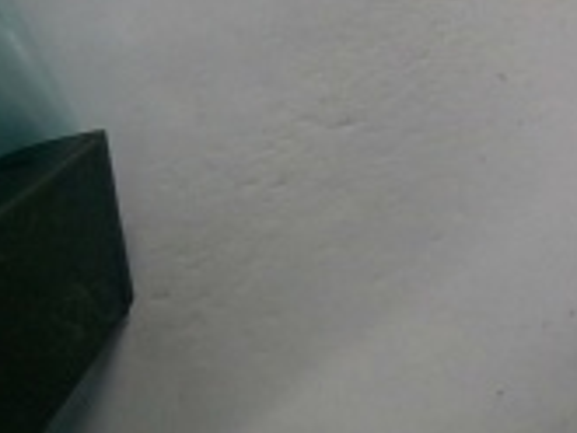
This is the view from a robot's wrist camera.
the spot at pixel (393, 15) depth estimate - 4.3 inches
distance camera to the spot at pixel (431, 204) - 3.9 inches
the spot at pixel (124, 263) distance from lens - 3.8 inches
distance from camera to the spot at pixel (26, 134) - 3.4 inches
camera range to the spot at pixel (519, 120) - 4.0 inches
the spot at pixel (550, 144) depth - 3.9 inches
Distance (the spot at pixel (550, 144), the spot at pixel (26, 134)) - 2.5 inches
